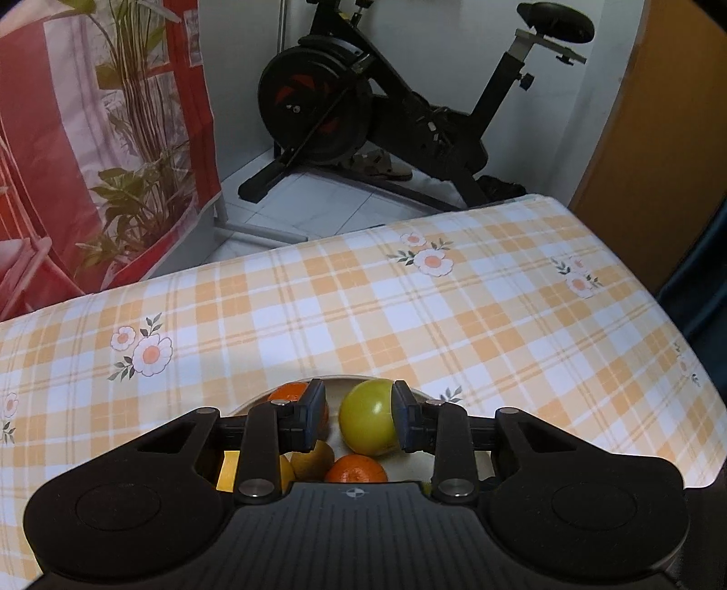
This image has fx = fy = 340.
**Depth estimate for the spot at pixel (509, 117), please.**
100.2 cm

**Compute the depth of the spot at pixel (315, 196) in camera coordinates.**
120.5 cm

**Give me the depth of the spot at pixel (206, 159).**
74.5 cm

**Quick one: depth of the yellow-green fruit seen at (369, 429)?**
17.5 cm

